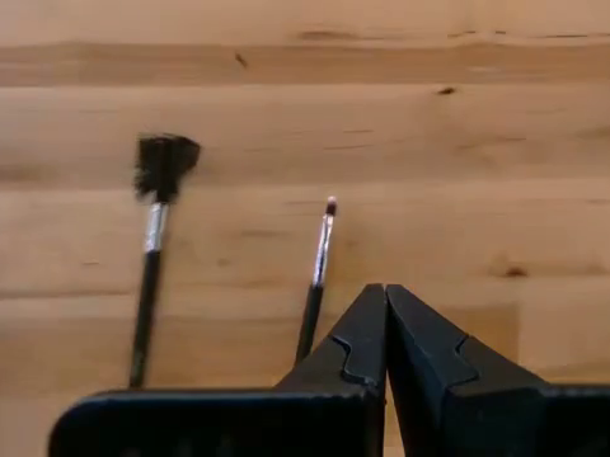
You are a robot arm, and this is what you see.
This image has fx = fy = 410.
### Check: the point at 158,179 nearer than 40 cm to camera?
yes

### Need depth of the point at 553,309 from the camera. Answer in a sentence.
I'd estimate 18.5 cm.

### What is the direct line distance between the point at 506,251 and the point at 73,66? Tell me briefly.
20.7 cm or so.

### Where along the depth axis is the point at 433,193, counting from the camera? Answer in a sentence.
I'd say 18.3 cm.

